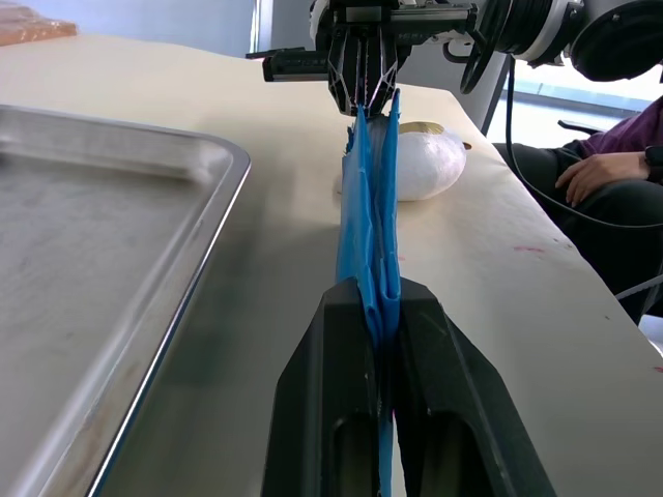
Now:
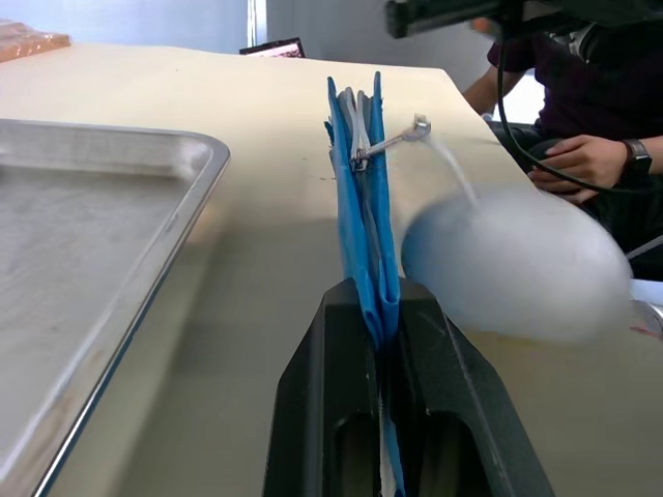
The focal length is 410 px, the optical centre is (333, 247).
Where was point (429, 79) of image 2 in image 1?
[437, 99]
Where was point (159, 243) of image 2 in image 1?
[185, 251]
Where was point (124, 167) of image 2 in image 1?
[138, 165]
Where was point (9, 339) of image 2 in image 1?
[22, 343]
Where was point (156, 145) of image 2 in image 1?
[173, 146]
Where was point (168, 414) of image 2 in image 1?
[197, 436]
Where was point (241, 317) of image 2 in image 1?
[269, 334]
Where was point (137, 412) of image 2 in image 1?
[164, 432]
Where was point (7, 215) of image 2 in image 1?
[15, 208]
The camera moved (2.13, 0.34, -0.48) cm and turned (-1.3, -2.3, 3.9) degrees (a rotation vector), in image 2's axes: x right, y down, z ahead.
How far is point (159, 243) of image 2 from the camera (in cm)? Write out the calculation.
Same point in image 1: (185, 251)
Lens distortion: small
With the camera's turn undone = (185, 251) rotated by (1.3, 2.3, -3.9) degrees = (204, 251)
Parallax in x = 204 - 159 = 45 px
Pixels from centre = 204 - 333 = -129 px
Depth = (focal length * move right - pixels from centre * move ahead) / parallax = (410 * 2.13 - (-129) * (-0.48)) / 45 = (873.3 - 61.92) / 45 = 811.38 / 45 = 18.0 cm
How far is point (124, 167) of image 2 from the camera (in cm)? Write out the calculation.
Same point in image 1: (138, 165)
Lens distortion: small
With the camera's turn undone = (138, 165) rotated by (1.3, 2.3, -3.9) degrees = (152, 170)
Parallax in x = 152 - 124 = 28 px
Pixels from centre = 152 - 333 = -181 px
Depth = (focal length * move right - pixels from centre * move ahead) / parallax = (410 * 2.13 - (-181) * (-0.48)) / 28 = (873.3 - 86.88) / 28 = 786.42 / 28 = 28.1 cm
